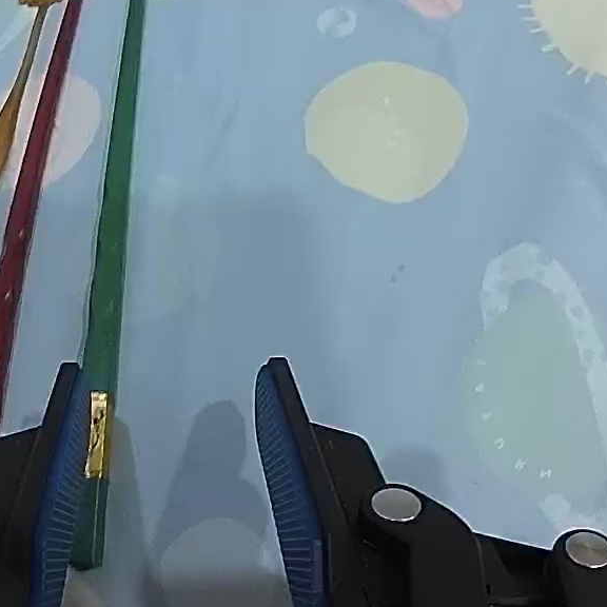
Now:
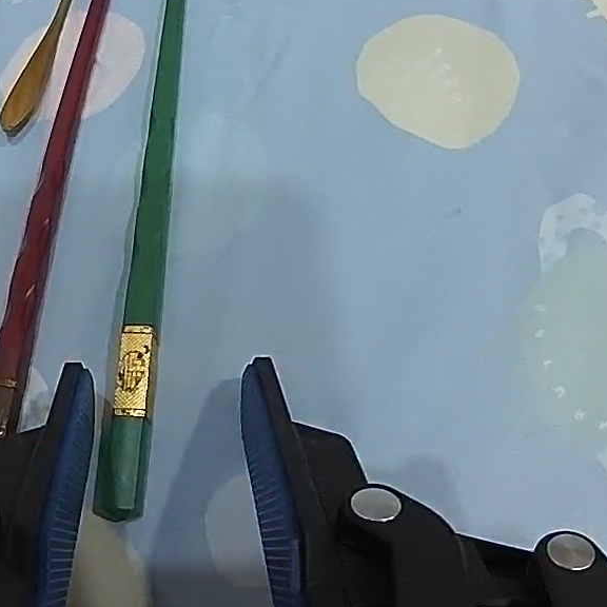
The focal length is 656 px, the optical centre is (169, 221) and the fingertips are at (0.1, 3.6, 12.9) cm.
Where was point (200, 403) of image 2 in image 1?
[185, 432]
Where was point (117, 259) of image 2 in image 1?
[76, 327]
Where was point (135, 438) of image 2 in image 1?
[93, 497]
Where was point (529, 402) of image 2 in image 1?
[469, 454]
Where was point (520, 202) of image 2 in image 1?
[464, 255]
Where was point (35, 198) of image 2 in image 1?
out of view
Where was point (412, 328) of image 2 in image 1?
[355, 386]
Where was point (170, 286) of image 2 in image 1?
[125, 352]
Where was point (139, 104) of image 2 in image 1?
[95, 169]
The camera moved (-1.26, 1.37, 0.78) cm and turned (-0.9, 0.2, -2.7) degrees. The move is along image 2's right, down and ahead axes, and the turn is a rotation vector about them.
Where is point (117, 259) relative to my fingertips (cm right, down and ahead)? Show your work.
In image 1: (76, 327)
Lens distortion: small
Without the rotation = (76, 327) rotated by (0.9, -0.2, 2.7) degrees = (69, 312)
Shift in y = 312 - 259 = 53 px
Pixels from centre = 312 - 221 = 91 px
Depth = (focal length × move down - pixels from centre × move ahead) / shift = (656 × 1.37 - 91 × 0.78) / 53 = (898.72 - 70.98) / 53 = 827.74 / 53 = 15.6 cm
Right of the camera = (x - centre x) × depth / focal length = (117 - 169) × 15.6 / 656 = -1.2 cm
Down from the camera = (y - centre y) × depth / focal length = (259 - 221) × 15.6 / 656 = 0.9 cm
Offset = (right, down, depth) - fingertips = (-1.2, 0.9, 15.6) - (0.1, 3.6, 12.9) = (-1.3, -2.7, 2.7) cm
Between the fingers? no
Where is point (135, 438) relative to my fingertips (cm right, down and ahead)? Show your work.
In image 1: (93, 497)
Lens distortion: too large to triangulate
Depth ≈ 12.4 cm
Right of the camera ≈ -0.7 cm
Down from the camera ≈ 4.3 cm
Offset = (right, down, depth) - fingertips = (-0.7, 4.3, 12.4) - (0.1, 3.6, 12.9) = (-0.8, 0.7, -0.5) cm
Between the fingers? yes
